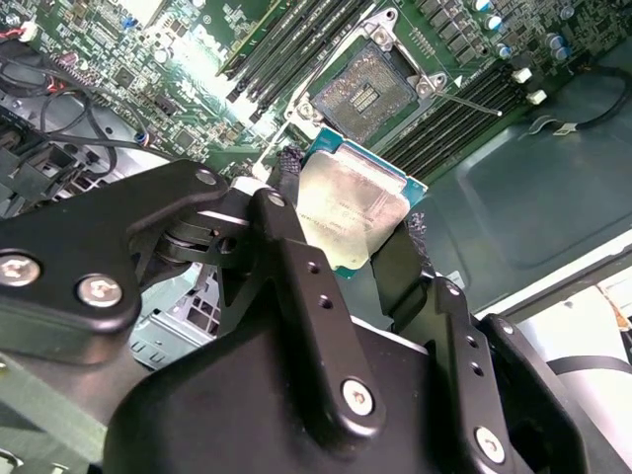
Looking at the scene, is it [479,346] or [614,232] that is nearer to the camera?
[479,346]

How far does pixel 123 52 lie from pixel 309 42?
0.130 m

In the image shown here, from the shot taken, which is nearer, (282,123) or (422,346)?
(422,346)

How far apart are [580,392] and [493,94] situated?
24.4 centimetres

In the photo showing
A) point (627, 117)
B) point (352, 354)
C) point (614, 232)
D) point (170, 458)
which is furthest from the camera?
point (627, 117)

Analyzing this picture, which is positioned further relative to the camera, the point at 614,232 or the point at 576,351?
the point at 576,351

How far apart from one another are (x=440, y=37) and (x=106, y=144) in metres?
0.249

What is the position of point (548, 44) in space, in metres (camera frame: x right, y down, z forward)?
(0.154, -0.125, 0.255)

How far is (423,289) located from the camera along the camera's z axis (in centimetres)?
12.5

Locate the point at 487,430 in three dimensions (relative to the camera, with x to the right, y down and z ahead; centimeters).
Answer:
(3.1, 3.5, 7.0)

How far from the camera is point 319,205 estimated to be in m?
0.144

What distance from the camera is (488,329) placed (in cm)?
11.2

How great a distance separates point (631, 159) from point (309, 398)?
8.81 inches

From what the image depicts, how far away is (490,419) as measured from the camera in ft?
0.240

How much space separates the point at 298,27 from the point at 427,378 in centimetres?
24.1

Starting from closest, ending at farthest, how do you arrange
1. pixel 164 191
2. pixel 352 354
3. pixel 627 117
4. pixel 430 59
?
1. pixel 352 354
2. pixel 164 191
3. pixel 627 117
4. pixel 430 59

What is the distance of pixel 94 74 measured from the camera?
280mm

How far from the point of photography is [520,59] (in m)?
0.255

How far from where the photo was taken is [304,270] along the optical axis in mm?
84

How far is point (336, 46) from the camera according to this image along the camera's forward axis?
24.5 centimetres

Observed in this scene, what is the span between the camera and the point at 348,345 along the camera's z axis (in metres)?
0.072

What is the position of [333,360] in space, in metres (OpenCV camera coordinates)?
(0.003, 0.021, 0.066)

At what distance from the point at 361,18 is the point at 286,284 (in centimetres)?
23.1
